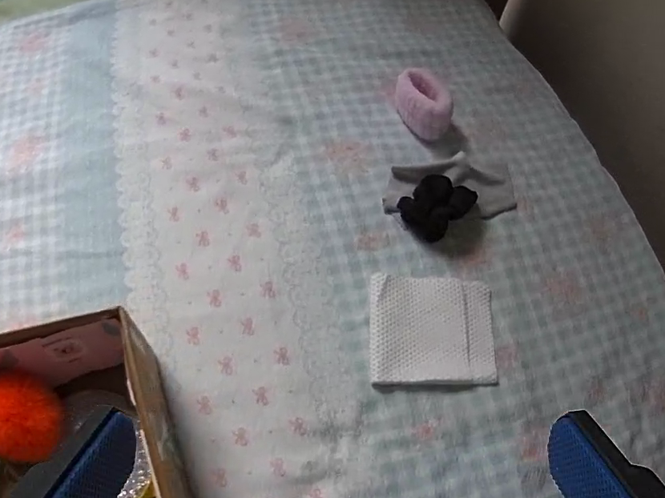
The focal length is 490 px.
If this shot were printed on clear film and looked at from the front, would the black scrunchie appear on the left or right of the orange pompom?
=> Right
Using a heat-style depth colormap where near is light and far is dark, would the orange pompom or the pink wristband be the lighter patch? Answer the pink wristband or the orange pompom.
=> The orange pompom
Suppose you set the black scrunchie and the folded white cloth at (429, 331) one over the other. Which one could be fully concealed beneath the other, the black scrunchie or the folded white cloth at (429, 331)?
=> The black scrunchie
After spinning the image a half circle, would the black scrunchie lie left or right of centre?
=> Left
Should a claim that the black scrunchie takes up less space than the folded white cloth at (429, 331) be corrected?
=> No
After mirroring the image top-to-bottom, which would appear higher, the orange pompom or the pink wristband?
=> The orange pompom
